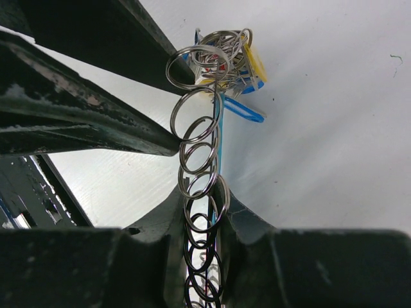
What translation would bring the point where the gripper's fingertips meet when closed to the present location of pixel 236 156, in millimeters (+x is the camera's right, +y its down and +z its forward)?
(29, -15, 71)

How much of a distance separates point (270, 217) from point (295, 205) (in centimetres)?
2.4

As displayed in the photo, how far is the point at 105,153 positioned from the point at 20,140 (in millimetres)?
165

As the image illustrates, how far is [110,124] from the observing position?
0.221 ft

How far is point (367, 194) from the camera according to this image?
0.203m

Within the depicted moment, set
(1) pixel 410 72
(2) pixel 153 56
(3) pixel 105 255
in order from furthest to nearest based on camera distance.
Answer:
1. (1) pixel 410 72
2. (2) pixel 153 56
3. (3) pixel 105 255

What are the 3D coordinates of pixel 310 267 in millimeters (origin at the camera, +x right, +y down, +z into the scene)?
(13, 14, 31)

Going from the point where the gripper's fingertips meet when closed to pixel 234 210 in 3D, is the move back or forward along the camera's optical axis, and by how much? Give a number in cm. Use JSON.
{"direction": "back", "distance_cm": 5.5}

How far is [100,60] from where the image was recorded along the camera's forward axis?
94 mm

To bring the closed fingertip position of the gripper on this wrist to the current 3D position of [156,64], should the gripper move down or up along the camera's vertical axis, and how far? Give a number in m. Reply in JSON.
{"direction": "up", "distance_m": 0.049}

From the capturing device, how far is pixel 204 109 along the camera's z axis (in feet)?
0.733

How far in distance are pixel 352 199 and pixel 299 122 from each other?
77 millimetres

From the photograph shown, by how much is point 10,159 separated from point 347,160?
1.072 feet

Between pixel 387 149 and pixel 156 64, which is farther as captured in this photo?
pixel 387 149

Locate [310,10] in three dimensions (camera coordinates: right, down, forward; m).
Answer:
(0.087, -0.120, 0.205)

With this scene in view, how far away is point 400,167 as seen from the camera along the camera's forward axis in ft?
0.650

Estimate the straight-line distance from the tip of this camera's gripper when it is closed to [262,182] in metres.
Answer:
0.086

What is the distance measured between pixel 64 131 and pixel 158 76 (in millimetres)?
39

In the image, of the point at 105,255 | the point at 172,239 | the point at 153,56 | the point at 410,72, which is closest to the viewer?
the point at 105,255

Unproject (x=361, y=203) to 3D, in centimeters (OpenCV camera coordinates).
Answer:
(12.8, 4.0, 20.4)

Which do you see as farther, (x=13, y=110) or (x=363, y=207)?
(x=363, y=207)

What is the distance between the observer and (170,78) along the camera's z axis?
91mm

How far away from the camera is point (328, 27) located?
0.668 feet

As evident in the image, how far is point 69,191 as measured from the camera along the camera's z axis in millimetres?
252

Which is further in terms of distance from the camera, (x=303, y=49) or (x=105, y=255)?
(x=303, y=49)

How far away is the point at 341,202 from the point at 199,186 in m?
0.119

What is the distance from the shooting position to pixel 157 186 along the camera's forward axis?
0.770ft
